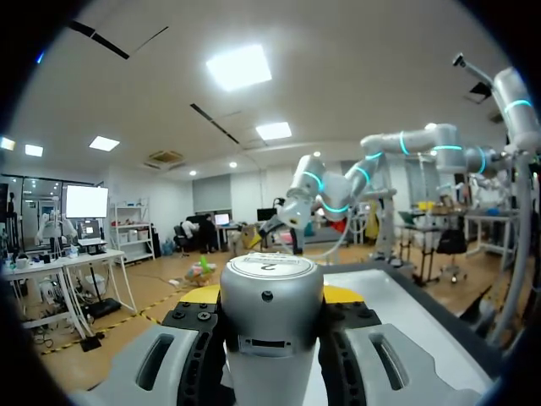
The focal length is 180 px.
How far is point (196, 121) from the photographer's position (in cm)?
248.3

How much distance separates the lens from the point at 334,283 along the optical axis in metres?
0.586

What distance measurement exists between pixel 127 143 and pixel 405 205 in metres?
7.169

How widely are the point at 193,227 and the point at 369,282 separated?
519.2 cm

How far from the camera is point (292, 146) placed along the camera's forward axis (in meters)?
3.957

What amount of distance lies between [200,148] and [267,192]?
2288mm

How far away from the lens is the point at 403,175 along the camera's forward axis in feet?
14.253

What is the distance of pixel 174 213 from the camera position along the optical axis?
497.9cm

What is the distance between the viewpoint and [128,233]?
10.814 feet

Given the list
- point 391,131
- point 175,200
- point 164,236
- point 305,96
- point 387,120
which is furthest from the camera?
point 175,200

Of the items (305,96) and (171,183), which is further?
(171,183)

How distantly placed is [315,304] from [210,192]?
222.31 inches

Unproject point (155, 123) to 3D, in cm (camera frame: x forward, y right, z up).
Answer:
(217.9, -191.6, 139.1)

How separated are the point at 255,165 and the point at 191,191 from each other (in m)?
2.482

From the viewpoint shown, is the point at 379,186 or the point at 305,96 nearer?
the point at 379,186

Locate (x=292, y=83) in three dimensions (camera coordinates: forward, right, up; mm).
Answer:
(1895, 236, 1628)

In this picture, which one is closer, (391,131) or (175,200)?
(391,131)

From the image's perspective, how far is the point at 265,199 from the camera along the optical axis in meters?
5.141

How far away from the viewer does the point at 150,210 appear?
13.828 ft

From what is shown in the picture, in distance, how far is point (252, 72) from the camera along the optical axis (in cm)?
154.5

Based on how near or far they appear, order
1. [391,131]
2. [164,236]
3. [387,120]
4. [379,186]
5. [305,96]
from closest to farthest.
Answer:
[379,186] < [305,96] < [387,120] < [391,131] < [164,236]

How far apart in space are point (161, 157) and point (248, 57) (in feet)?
11.007

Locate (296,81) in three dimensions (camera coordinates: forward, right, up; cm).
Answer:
(185.5, 27.6, 162.9)
